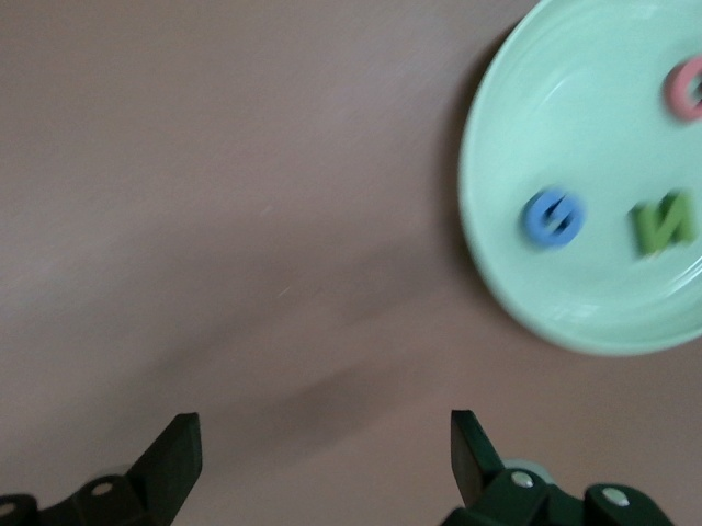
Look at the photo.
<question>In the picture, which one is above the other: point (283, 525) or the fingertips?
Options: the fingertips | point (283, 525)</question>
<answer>the fingertips</answer>
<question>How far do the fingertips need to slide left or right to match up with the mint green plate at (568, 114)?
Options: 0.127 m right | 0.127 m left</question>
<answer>0.127 m right</answer>
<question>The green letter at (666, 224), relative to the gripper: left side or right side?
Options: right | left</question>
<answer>right</answer>
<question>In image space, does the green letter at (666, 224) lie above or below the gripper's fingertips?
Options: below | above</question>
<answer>above</answer>
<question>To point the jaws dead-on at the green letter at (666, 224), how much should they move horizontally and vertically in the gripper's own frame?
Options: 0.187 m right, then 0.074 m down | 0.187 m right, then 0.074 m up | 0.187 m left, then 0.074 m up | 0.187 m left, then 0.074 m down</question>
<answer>0.187 m right, then 0.074 m up</answer>
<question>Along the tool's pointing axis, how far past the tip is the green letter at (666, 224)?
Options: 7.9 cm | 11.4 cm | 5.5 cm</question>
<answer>7.9 cm</answer>
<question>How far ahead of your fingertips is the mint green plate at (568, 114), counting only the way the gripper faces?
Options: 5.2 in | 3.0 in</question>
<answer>3.0 in</answer>
